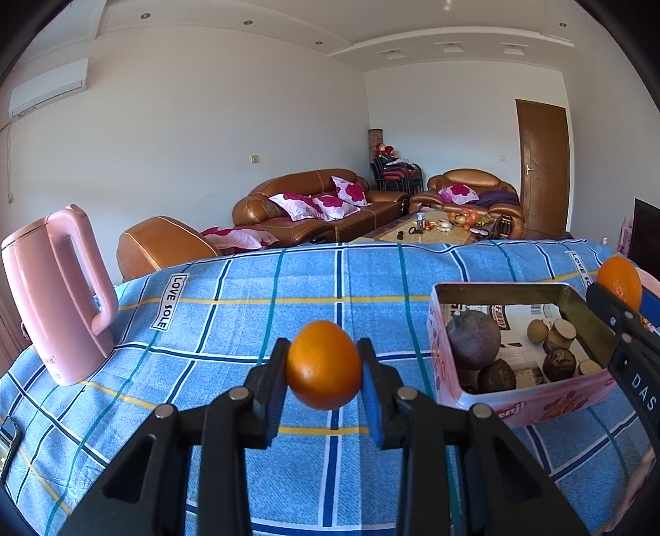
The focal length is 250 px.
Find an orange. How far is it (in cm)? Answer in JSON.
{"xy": [324, 363], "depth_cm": 9.5}
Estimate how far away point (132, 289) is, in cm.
34.3
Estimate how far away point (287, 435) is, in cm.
15.9
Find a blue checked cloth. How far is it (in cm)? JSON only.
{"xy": [321, 479], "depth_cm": 12.4}
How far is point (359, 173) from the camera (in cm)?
374.4
